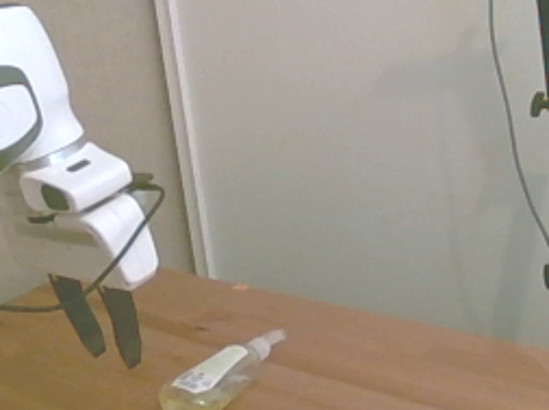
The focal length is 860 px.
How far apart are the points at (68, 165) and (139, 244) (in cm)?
9.1
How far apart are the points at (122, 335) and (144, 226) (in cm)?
12.4
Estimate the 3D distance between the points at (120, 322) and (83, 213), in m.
0.129
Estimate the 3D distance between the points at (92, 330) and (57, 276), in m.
0.065
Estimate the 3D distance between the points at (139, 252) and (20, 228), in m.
0.165
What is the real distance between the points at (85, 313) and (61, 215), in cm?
14.5
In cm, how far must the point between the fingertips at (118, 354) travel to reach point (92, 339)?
3.1
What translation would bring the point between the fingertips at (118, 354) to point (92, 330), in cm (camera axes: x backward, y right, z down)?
-0.8, -2.7, -2.2
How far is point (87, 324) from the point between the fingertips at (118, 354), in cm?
4.2
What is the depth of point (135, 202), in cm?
72.8
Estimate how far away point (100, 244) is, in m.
0.725
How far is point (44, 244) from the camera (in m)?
0.799
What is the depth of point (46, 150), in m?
0.727
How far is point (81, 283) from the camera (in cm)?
82.9
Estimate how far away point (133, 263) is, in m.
0.717
